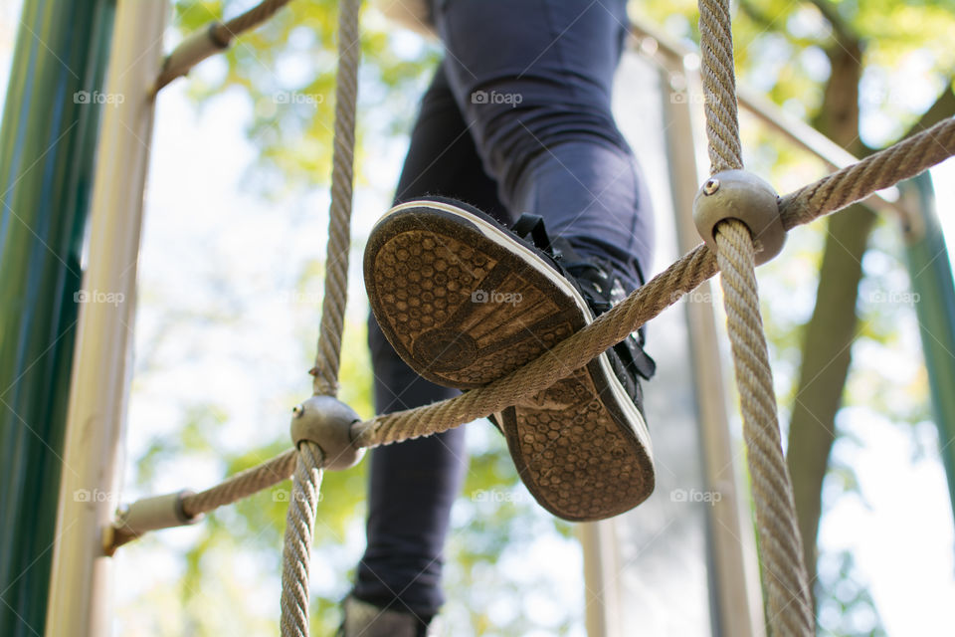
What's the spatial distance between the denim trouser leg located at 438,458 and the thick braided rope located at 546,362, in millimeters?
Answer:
Around 445 mm, point to point.
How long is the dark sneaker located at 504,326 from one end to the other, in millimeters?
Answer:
253 mm end to end.
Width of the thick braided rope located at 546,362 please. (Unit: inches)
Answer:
I'd say 0.8 in.
